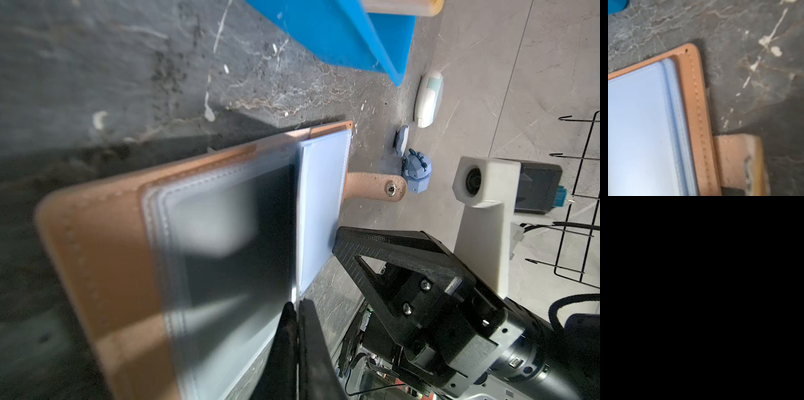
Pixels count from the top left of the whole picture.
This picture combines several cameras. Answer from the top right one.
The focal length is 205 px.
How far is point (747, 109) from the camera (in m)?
0.09
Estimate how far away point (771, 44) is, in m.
0.08
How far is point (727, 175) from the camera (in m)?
0.09
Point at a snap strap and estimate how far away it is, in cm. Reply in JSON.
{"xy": [734, 159], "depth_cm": 9.3}
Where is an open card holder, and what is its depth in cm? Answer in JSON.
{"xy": [706, 137], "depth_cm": 9.5}
